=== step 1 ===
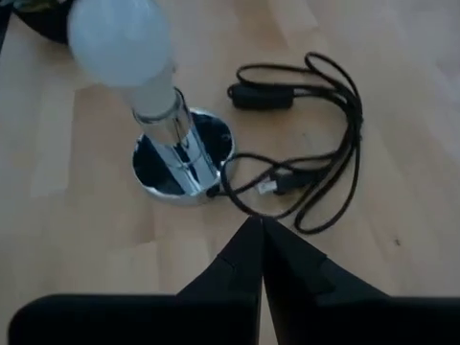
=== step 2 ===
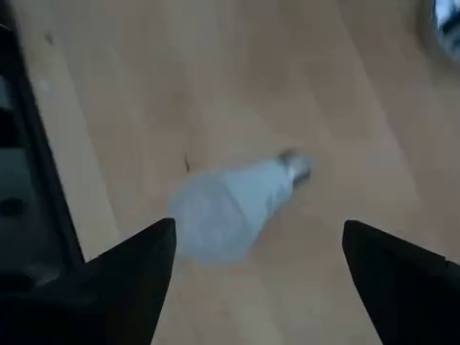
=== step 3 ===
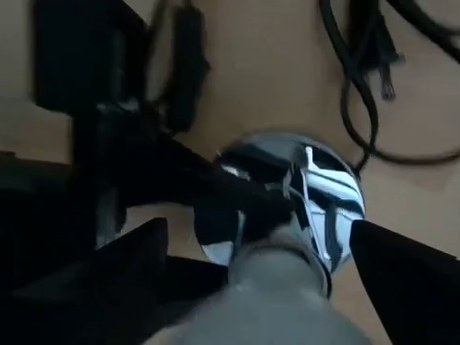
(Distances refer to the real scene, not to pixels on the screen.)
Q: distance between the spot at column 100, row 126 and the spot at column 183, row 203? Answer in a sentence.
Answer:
As the crow flies, the spot at column 100, row 126 to the spot at column 183, row 203 is 4.3 centimetres.
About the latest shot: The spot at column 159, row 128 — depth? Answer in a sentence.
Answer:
The distance from the camera to the spot at column 159, row 128 is 18.5 centimetres.
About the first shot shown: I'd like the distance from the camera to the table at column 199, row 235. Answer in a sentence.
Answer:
The table at column 199, row 235 appears at a camera distance of 26.8 centimetres.
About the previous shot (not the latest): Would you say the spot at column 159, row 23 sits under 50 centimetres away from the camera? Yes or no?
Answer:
yes
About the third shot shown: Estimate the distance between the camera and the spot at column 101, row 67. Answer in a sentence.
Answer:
From where the picture was taken, the spot at column 101, row 67 is about 11.7 centimetres away.
